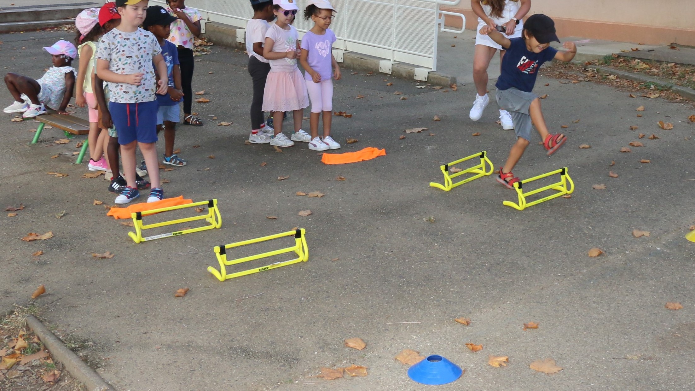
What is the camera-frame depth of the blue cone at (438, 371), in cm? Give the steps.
Edge pixels: (407, 370), (462, 370)
Actual size across the view ~ 25.5 cm
Size in pixels = 462 - 407 = 55 px
Focal length ~ 830 px
Distance = focal length * actual size / size in pixels = 830 * 25.5 / 55 = 384.8 cm
